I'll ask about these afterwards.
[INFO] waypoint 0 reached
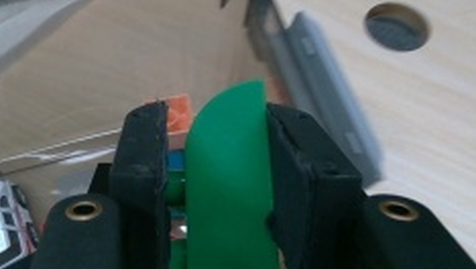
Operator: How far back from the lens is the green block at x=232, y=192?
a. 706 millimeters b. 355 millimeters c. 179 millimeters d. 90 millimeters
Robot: d.
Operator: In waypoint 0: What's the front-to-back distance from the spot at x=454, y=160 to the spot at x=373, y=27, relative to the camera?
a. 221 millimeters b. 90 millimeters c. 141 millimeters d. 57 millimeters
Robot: d.
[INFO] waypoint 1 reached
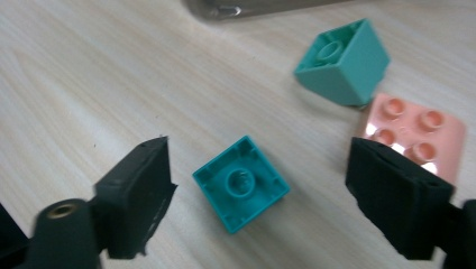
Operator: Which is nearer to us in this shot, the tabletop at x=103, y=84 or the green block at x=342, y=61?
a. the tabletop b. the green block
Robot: b.
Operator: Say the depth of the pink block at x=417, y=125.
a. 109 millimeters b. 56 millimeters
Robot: a.
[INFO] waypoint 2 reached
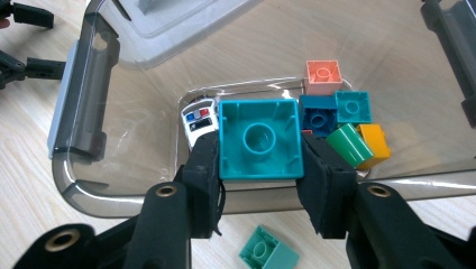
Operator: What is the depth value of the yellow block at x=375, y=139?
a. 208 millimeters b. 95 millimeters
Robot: a.
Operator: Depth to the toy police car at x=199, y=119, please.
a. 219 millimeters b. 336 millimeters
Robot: a.
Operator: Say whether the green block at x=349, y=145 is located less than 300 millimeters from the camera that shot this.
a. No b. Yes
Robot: b.
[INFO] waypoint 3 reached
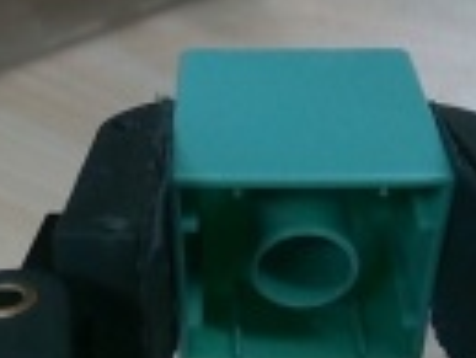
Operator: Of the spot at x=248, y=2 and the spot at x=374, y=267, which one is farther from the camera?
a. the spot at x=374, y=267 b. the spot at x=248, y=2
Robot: b.
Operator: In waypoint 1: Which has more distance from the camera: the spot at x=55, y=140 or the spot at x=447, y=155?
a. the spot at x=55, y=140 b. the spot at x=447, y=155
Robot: a.
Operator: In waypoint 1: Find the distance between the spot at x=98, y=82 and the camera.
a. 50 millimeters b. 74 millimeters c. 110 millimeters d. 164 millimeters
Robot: d.
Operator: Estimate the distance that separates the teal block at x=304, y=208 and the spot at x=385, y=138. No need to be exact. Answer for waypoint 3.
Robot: 13 millimeters
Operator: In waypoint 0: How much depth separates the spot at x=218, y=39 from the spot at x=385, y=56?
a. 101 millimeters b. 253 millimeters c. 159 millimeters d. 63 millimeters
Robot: a.
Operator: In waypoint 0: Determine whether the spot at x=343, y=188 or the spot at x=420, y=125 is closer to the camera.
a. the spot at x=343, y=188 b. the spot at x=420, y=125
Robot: a.
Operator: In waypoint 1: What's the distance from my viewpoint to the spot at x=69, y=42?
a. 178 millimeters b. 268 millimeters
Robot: a.
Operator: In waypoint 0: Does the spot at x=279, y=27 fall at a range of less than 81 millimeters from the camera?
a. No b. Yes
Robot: a.
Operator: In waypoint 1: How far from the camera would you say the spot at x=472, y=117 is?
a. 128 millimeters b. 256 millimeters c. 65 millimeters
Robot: a.
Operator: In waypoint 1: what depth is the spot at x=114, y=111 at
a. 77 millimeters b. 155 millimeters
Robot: b.
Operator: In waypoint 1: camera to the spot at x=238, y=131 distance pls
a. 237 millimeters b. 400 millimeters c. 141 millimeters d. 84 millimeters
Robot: c.
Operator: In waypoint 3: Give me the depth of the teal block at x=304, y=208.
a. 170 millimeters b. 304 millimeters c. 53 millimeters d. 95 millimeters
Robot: d.
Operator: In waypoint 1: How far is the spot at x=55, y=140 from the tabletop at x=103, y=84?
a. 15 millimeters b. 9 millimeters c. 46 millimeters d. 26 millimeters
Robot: c.
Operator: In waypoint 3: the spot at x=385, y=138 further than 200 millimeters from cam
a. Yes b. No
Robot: b.
